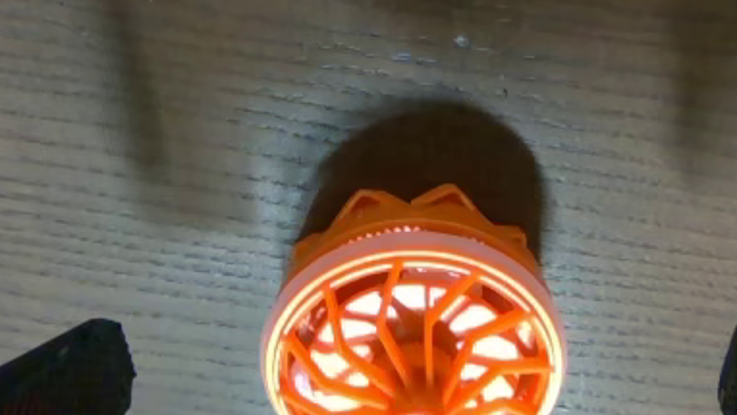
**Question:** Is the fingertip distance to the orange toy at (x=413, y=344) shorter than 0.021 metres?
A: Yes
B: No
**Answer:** A

